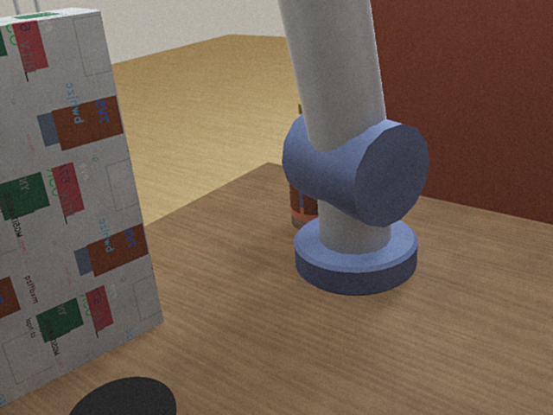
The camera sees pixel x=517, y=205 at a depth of 42 inches.
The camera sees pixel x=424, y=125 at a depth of 44 inches.
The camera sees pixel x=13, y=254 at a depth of 17 inches.
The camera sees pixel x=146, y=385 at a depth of 19 inches.
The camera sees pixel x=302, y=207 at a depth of 27 inches.
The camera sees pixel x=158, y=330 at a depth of 22 inches.
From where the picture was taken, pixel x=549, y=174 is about 40 inches away.
